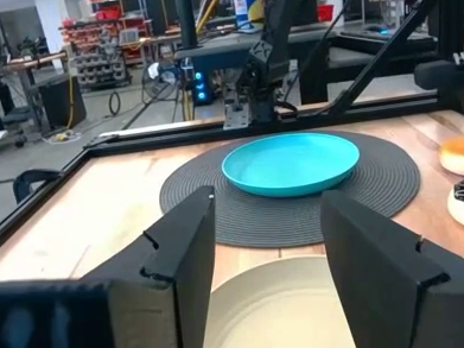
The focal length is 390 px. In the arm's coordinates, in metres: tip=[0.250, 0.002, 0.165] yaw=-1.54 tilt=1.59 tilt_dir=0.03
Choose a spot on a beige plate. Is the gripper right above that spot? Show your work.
Beige plate: pixel (275, 310)
Going straight down, the gripper lands: below the picture
Gap right in the picture ≈ -0.007 m
Gap up in the picture ≈ 0.152 m
Picture right, in the arm's axes = (cos(yaw), sin(yaw)) = (cos(-1.54), sin(-1.54)) = (0.031, -1.000)
Picture up, in the arm's axes = (-sin(yaw), cos(yaw)) = (1.000, 0.031)
Move = gap right × picture right + gap up × picture up = -0.007 × (0.031, -1.000) + 0.152 × (1.000, 0.031) = (0.152, 0.012) m
Target = tip + move = (0.250, 0.002) + (0.152, 0.012) = (0.402, 0.014) m
Distance to move = √(0.152² + 0.012²) = 0.152 m
Lined up (within 0.02 m)? 0.152 ≥ 0.02, so no
